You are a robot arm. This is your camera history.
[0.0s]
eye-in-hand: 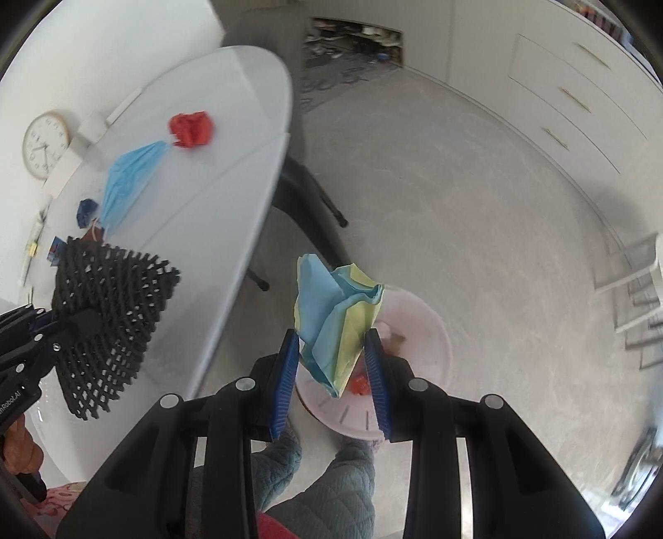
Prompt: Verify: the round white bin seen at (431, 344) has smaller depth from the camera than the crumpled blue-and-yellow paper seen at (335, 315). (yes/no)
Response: No.

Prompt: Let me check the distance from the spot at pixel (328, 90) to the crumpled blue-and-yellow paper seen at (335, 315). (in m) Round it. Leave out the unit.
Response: 1.80

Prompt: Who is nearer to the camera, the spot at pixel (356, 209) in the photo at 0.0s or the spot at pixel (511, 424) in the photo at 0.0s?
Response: spot at pixel (511, 424) in the photo at 0.0s

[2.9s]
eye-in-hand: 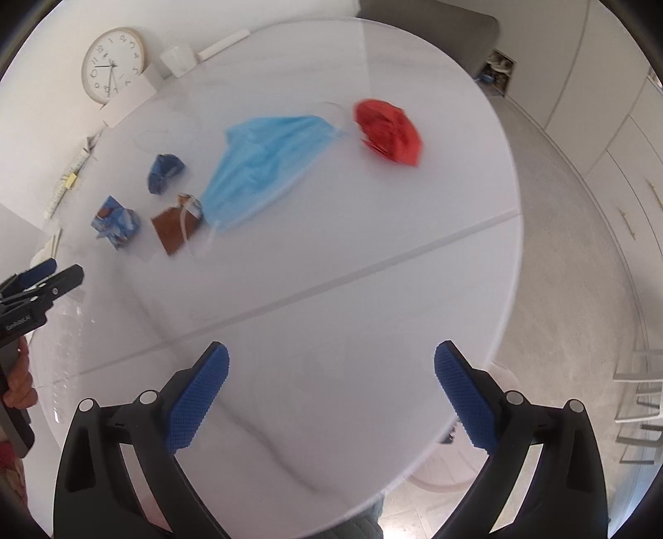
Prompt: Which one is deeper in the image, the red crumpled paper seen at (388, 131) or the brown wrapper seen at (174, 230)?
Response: brown wrapper

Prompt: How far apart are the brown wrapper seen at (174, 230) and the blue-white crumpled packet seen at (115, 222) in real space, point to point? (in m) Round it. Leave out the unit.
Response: 0.12

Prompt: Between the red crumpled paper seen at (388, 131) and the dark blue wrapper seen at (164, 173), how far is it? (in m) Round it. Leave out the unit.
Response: 0.28

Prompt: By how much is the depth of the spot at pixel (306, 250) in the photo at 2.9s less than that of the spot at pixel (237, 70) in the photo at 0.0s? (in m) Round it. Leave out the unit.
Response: 0.15

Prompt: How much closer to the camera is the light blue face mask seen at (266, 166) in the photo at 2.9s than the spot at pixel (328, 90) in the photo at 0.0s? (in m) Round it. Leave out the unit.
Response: 1.20

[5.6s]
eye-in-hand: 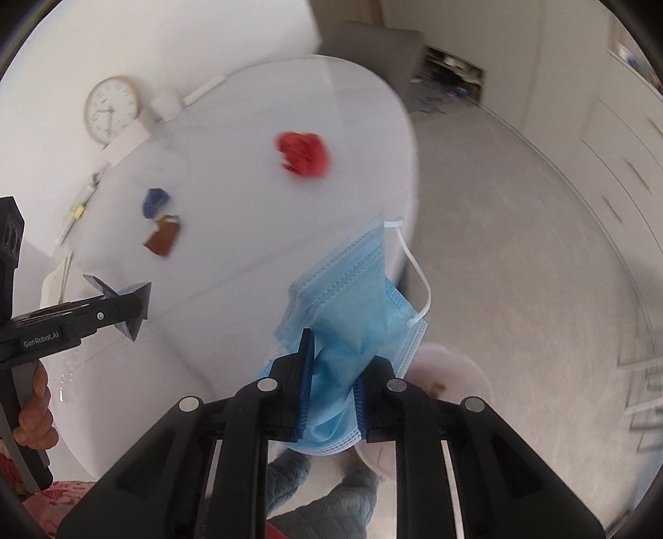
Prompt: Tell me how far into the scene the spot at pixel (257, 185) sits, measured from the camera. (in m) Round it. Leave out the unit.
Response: 0.32

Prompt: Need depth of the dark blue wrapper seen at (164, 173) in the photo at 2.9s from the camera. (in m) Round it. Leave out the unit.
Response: 0.26

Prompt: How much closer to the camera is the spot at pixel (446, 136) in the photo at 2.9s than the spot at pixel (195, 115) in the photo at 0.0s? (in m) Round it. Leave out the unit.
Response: 0.05

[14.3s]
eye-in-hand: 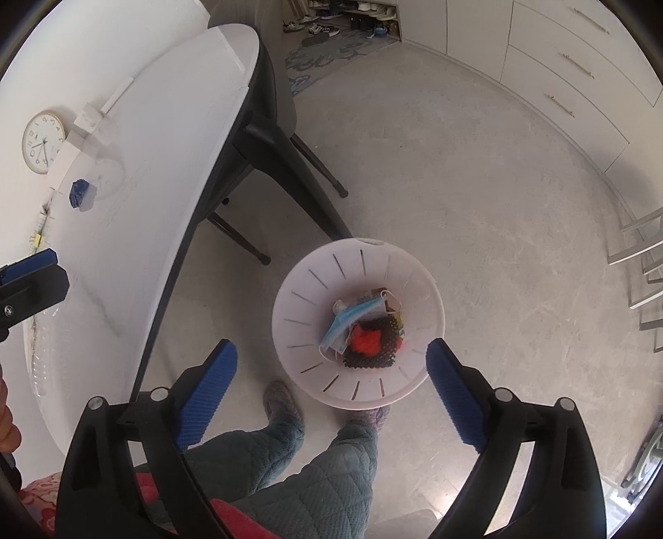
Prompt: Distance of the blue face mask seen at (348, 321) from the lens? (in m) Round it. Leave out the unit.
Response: 0.50

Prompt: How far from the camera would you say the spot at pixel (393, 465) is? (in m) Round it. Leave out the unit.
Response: 0.70

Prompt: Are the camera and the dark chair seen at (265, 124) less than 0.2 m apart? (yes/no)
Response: No.

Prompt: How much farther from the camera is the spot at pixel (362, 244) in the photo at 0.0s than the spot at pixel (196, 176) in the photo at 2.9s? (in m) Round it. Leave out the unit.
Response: 0.73

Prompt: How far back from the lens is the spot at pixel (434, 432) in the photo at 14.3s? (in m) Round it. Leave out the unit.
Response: 0.70

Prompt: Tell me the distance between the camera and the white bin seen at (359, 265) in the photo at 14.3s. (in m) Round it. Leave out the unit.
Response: 0.45

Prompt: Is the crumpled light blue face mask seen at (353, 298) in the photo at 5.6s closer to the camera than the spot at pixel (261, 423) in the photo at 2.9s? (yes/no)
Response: Yes.

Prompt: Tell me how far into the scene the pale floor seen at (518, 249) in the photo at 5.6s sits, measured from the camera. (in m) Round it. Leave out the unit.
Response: 0.92

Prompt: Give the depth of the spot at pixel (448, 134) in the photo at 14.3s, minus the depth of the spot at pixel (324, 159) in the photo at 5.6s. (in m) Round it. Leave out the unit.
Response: 0.66

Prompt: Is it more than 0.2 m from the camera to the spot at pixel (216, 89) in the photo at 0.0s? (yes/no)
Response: Yes.

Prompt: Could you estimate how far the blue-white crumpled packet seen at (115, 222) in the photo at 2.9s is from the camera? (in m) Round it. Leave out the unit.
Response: 0.24

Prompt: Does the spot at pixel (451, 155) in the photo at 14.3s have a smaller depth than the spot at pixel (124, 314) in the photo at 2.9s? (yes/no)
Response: No.

